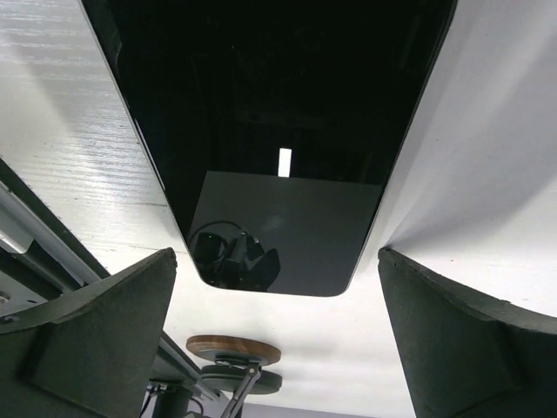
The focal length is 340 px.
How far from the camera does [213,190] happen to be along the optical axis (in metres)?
0.118

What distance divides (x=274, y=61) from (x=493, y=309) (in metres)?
0.076

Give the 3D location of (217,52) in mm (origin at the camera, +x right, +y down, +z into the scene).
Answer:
(-14, -36, 76)

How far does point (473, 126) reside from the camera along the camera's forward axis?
0.295 ft

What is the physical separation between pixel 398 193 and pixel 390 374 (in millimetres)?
341

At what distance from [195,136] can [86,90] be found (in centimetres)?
3.2

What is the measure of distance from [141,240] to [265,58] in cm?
11.9

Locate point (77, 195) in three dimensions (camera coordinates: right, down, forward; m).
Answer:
(-0.084, -0.008, 0.140)

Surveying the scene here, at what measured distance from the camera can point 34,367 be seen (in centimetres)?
6.3

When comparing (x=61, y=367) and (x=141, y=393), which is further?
(x=141, y=393)

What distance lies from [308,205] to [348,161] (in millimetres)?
25

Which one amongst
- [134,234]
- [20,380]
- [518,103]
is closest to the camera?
[20,380]

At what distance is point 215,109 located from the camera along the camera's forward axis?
8.9 cm

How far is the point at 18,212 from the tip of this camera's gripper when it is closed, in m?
0.117

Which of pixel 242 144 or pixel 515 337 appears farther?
pixel 242 144

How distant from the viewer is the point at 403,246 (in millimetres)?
145

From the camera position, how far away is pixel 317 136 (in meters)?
0.093

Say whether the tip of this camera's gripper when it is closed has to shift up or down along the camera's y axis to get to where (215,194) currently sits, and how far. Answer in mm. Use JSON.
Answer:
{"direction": "up", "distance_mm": 24}

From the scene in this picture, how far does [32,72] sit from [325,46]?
0.258ft

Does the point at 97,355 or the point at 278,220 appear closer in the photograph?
the point at 97,355

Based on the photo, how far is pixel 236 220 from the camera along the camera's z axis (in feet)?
0.431

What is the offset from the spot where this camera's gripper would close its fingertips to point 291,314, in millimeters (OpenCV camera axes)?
(9, 52, 85)

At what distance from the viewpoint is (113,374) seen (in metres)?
0.093

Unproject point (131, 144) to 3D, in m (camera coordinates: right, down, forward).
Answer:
(-0.048, -0.022, 0.110)

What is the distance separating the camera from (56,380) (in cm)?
7.0

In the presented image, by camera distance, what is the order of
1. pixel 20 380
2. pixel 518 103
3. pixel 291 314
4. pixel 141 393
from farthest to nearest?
pixel 291 314, pixel 141 393, pixel 518 103, pixel 20 380

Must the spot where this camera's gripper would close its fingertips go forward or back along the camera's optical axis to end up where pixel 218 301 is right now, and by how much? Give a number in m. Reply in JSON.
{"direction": "forward", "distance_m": 0.078}
